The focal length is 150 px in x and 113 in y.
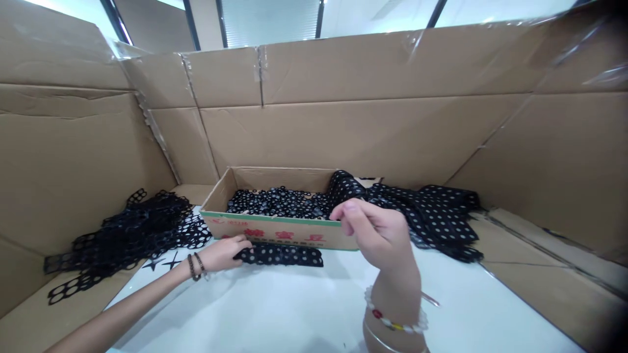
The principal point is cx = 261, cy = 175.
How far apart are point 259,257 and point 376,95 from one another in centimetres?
67.3

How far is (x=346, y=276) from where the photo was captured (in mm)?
359

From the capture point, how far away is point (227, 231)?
41.9cm

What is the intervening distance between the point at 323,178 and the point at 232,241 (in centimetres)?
42.0

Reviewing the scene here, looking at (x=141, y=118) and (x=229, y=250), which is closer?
(x=229, y=250)

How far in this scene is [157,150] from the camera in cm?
61.3

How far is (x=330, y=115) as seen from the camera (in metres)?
0.493

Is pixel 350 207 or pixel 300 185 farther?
pixel 300 185

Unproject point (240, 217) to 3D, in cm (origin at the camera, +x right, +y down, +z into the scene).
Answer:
(-4.9, 13.1, 36.5)

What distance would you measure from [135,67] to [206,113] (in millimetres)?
236

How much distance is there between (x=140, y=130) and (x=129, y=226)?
1.359 feet

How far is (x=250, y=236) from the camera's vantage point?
1.383 feet

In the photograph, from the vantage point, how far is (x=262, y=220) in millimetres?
354

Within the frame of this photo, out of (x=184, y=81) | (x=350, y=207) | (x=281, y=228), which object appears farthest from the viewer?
(x=184, y=81)

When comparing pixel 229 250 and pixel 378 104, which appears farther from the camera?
pixel 378 104

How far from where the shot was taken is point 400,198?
1.735 feet

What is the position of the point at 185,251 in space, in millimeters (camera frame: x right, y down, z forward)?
(-215, 283, 435)

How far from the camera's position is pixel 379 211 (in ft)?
0.529

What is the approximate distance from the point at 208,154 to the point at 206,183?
212 millimetres

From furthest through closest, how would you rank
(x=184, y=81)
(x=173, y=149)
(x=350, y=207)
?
(x=173, y=149), (x=184, y=81), (x=350, y=207)

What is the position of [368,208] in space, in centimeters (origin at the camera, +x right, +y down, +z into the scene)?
(11.4, 4.7, 16.6)

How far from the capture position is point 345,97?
1.519 ft

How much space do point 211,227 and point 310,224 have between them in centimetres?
25.7
